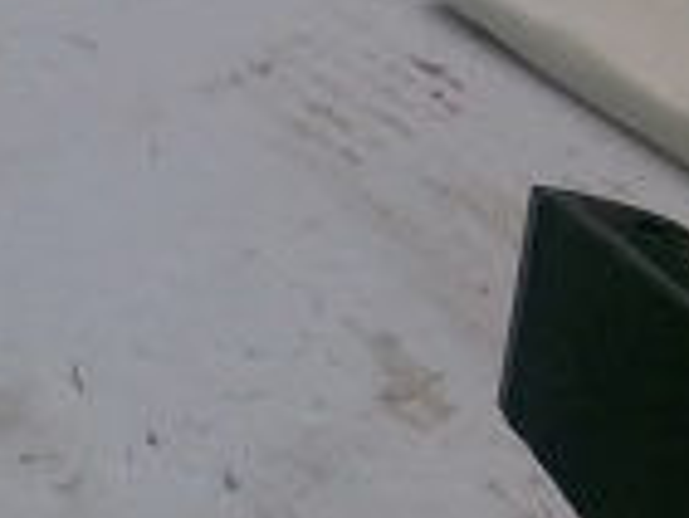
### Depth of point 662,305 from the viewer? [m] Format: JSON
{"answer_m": 0.094}

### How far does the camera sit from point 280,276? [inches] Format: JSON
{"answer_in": 8.4}

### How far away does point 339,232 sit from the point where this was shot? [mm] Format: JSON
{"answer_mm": 230}

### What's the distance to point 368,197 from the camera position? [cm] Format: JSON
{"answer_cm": 24.2}

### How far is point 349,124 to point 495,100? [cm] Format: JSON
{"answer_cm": 5.0}

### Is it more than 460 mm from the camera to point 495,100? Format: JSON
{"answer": false}

